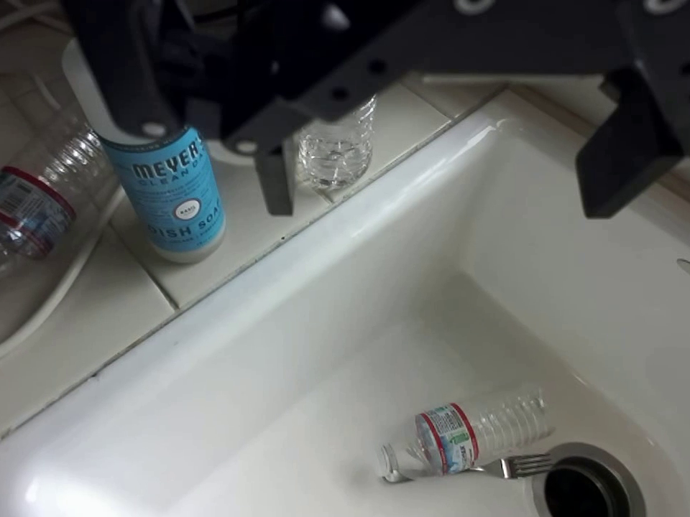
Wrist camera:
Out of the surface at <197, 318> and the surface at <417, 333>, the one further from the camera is the surface at <417, 333>.
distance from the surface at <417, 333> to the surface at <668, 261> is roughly 210 millimetres
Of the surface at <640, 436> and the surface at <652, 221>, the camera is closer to the surface at <652, 221>.
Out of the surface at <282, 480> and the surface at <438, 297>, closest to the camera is the surface at <282, 480>.
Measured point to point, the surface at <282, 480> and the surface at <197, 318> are 168 millimetres apart.
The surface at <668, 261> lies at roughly 385 millimetres from the camera.
